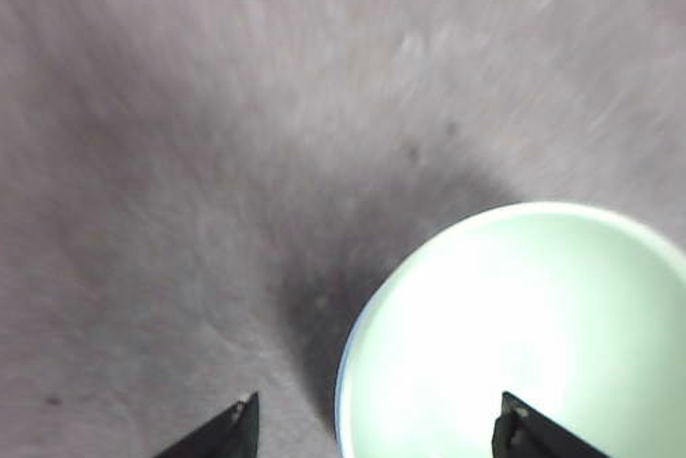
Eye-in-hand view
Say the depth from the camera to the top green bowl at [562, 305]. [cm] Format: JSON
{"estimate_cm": 27.3}
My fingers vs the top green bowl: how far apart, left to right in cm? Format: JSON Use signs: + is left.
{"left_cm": -8.1}
